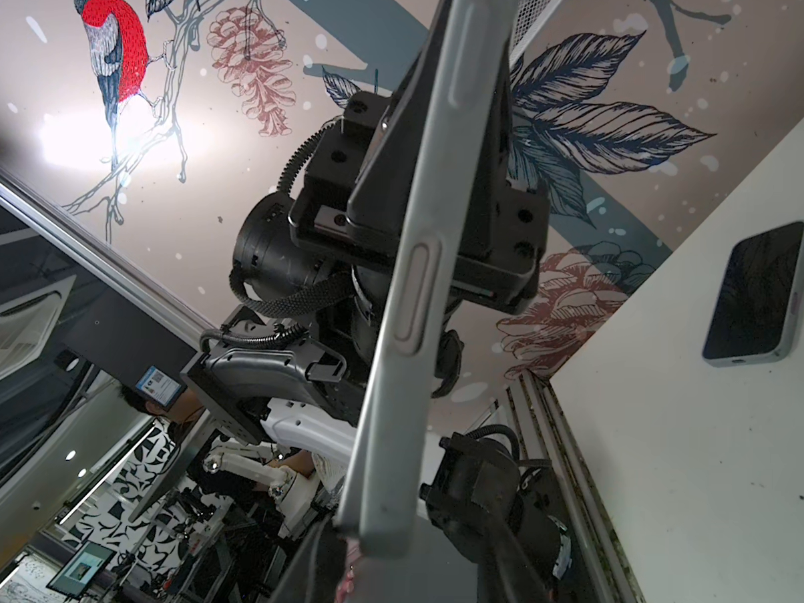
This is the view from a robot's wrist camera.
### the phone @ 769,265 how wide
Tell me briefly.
Around 7.4 cm, I'd say.

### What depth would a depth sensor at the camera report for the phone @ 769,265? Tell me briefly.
Maybe 43.3 cm.

